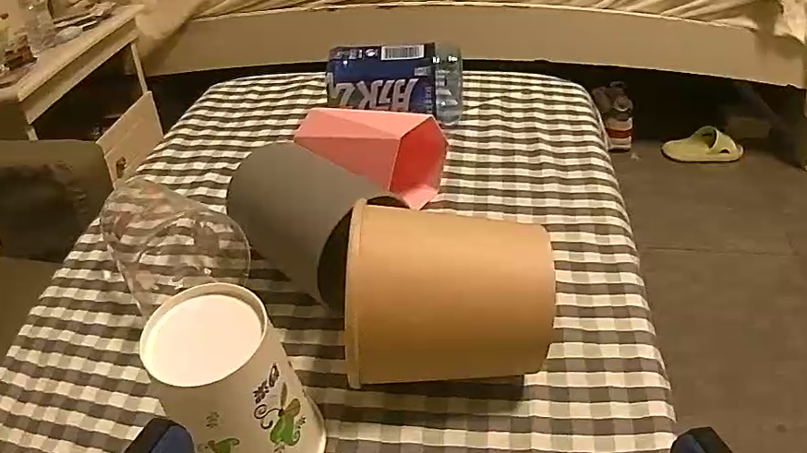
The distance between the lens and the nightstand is 124.5 cm.
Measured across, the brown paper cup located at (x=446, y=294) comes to 8.9 cm.
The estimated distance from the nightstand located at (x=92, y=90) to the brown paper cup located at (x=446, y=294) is 142.4 cm.
